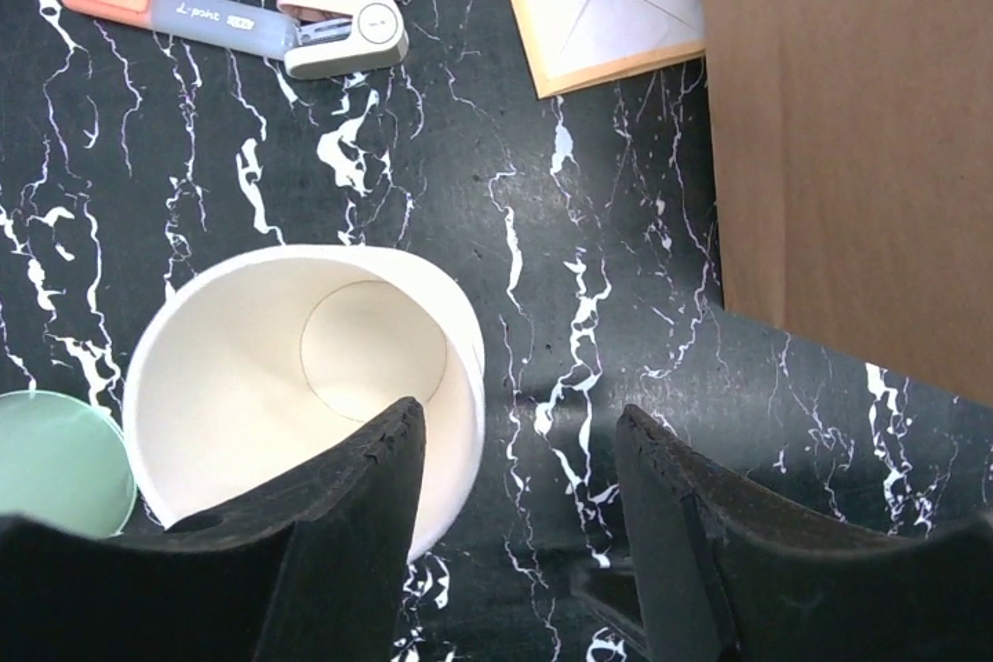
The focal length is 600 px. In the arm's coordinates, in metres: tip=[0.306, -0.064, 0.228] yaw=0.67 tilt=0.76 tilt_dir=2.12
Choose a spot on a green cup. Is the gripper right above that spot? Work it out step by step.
Green cup: pixel (40, 458)
Going straight down, the gripper lands at: (484, 322)
Error right in the picture ≈ -0.223 m
Error up in the picture ≈ -0.061 m
Picture right, in the arm's axes = (cos(yaw), sin(yaw)) = (cos(0.67), sin(0.67)) = (0.784, 0.621)
Picture up, in the arm's axes = (-sin(yaw), cos(yaw)) = (-0.621, 0.784)
Move = error right × picture right + error up × picture up = -0.223 × (0.784, 0.621) + (-0.061) × (-0.621, 0.784) = (-0.137, -0.186) m
Goal = tip + move = (0.306, -0.064) + (-0.137, -0.186) = (0.169, -0.250) m
Length of the move = √((-0.137)² + (-0.186)²) = 0.231 m
Lined up (within 0.02 m)? 0.231 ≥ 0.02, so no
